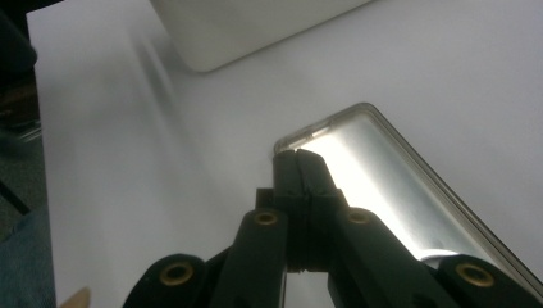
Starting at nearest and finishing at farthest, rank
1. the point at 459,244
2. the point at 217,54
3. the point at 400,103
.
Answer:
the point at 459,244 → the point at 400,103 → the point at 217,54

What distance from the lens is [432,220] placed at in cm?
16.0

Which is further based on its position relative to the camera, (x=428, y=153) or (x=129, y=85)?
(x=129, y=85)

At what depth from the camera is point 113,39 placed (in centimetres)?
28.6

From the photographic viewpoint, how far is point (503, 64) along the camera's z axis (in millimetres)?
209

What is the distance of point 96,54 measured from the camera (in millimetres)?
276

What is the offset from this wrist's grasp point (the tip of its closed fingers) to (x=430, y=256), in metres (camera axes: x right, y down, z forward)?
(0.077, 0.048, 0.037)

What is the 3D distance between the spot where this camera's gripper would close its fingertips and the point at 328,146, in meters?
0.09

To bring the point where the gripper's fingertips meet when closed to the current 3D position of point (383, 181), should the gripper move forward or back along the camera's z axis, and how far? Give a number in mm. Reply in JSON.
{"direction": "forward", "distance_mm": 63}

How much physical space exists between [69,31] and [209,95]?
203mm

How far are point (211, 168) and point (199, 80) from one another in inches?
3.51

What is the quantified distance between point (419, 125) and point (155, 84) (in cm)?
21.5

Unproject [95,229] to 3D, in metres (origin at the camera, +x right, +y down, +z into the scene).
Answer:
(-0.116, 0.050, 0.183)

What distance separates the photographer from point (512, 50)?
8.46 inches

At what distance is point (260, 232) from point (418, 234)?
0.13 metres

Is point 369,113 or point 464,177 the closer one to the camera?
point 464,177

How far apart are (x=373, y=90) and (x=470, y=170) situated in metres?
0.09

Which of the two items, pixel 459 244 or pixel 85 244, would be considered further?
pixel 85 244

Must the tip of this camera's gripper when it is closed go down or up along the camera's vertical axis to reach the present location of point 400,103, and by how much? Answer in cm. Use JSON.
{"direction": "up", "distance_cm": 4.3}

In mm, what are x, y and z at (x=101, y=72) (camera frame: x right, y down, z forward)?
(-160, -77, 261)

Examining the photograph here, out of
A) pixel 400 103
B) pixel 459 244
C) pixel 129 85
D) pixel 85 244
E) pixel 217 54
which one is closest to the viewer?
pixel 459 244

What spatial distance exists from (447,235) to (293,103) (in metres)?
0.13

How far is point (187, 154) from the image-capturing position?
0.20m

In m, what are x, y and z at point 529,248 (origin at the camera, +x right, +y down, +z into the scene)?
(0.136, 0.050, 0.146)

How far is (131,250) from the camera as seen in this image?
0.17 meters

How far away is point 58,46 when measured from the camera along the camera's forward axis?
0.953ft

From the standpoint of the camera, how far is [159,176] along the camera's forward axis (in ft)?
0.65
